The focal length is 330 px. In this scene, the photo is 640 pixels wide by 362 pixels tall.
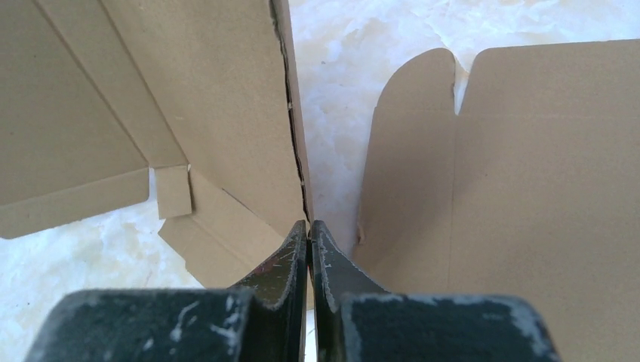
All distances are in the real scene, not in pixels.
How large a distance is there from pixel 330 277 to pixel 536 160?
191 millimetres

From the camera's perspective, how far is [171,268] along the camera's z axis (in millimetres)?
248

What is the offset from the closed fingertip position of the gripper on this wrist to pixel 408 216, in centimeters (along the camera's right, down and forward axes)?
(6.3, 0.1, 6.8)

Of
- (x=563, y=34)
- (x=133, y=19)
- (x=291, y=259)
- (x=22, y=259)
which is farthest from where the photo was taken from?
(x=22, y=259)

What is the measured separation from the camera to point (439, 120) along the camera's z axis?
9.40 inches

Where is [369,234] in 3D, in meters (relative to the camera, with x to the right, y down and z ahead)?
(0.033, 0.035, 0.219)

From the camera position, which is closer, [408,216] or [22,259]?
[408,216]

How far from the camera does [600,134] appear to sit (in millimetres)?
206

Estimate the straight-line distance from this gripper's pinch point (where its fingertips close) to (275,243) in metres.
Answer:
0.084

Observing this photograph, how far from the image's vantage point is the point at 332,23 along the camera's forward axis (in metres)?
0.311

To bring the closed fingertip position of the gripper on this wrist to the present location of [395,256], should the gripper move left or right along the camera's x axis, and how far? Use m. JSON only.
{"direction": "right", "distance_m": 0.052}

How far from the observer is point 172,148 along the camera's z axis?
9.67 inches

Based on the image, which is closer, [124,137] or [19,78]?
[19,78]

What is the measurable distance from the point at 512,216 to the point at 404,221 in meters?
0.065

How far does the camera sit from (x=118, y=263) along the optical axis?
26.2 cm

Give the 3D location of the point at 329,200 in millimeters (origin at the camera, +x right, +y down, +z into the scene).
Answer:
(7, 12, 238)

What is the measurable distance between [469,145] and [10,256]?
15.89 inches

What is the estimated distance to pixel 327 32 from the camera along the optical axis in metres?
0.308

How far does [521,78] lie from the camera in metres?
0.235

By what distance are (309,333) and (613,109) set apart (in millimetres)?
242

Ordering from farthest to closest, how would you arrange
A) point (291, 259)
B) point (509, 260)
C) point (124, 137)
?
point (124, 137) → point (509, 260) → point (291, 259)

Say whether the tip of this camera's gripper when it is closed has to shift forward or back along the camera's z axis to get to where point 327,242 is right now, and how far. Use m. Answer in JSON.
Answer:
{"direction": "back", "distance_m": 0.034}

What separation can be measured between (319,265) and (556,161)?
7.56 inches

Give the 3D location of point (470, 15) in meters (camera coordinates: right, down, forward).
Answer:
(0.127, -0.142, 0.274)

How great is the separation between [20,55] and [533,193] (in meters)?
0.297

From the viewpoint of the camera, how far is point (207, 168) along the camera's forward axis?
9.49 inches
